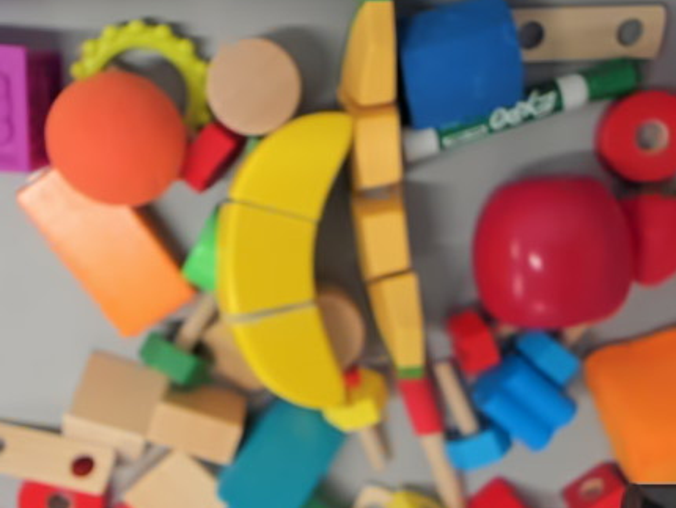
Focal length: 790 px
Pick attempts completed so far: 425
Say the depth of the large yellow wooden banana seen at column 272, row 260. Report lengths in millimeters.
357
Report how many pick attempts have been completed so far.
So far, 425 pick attempts have been completed.
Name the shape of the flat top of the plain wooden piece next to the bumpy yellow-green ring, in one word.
Circle
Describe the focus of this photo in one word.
Blurry
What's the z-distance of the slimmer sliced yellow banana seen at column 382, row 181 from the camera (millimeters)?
376
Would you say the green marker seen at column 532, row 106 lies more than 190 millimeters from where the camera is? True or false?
True.
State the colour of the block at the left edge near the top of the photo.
The block is purple.
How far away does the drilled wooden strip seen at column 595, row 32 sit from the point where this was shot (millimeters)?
407
